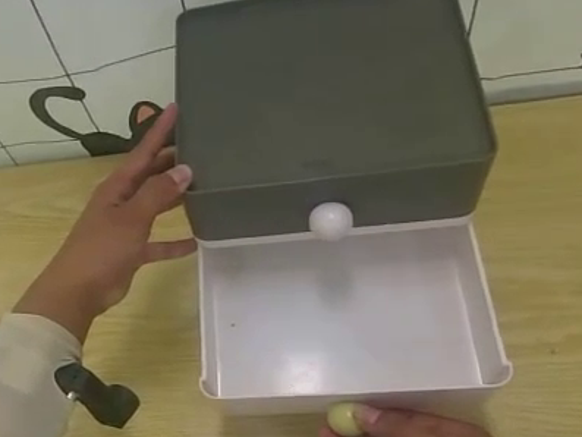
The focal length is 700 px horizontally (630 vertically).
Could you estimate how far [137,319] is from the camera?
0.66m

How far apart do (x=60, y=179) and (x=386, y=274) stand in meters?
0.39

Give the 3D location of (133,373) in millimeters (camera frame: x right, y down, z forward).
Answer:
(-140, 157, 621)

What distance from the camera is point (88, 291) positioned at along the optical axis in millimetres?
449

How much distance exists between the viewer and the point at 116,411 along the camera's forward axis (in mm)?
449

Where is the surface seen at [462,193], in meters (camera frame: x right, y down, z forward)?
(0.108, -0.016, 0.514)

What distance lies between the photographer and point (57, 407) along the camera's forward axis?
1.344 ft

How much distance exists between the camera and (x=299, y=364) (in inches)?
21.66

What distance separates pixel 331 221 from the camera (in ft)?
1.61

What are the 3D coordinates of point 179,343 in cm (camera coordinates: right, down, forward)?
(-10.0, 12.8, 64.2)

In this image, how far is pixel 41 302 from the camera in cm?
43.6

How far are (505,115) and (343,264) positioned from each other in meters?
0.28

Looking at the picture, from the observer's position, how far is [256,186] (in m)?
0.50

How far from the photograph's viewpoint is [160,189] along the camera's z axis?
18.32 inches
